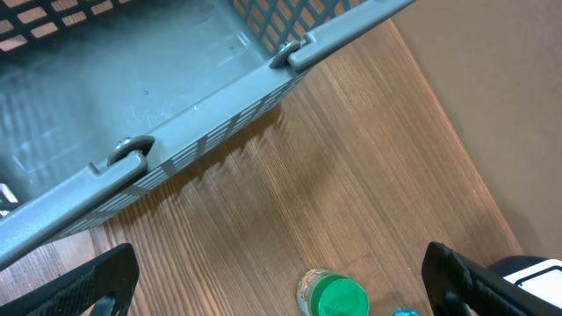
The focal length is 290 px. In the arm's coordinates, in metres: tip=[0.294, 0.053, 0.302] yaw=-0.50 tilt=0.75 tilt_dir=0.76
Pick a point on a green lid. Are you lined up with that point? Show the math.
Green lid: at (342, 301)
Going straight down, the gripper lands at: (217, 237)
Error right in the image ≈ 0.143 m
Error up in the image ≈ -0.071 m
Image right, in the arm's axes = (cos(yaw), sin(yaw)) = (cos(-0.50), sin(-0.50)) = (0.878, -0.479)
Image up, in the arm's axes = (-sin(yaw), cos(yaw)) = (0.479, 0.878)
Move = error right × image right + error up × image up = 0.143 × (0.878, -0.479) + (-0.071) × (0.479, 0.878) = (0.092, -0.131) m
New position = tip + move = (0.294, 0.053) + (0.092, -0.131) = (0.386, -0.078) m
Distance to move = √(0.092² + (-0.131)²) = 0.160 m
Lined up (within 0.02 m)? 0.160 ≥ 0.02, so no
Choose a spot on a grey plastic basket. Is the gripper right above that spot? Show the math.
Grey plastic basket: at (162, 75)
Going straight down, the gripper lands at: (217, 237)
Error right in the image ≈ -0.089 m
Error up in the image ≈ 0.216 m
Image right, in the arm's axes = (cos(yaw), sin(yaw)) = (cos(-0.50), sin(-0.50)) = (0.878, -0.479)
Image up, in the arm's axes = (-sin(yaw), cos(yaw)) = (0.479, 0.878)
Move = error right × image right + error up × image up = -0.089 × (0.878, -0.479) + 0.216 × (0.479, 0.878) = (0.025, 0.232) m
New position = tip + move = (0.294, 0.053) + (0.025, 0.232) = (0.319, 0.285) m
Distance to move = √(0.025² + 0.232²) = 0.233 m
Lined up (within 0.02 m)? 0.233 ≥ 0.02, so no
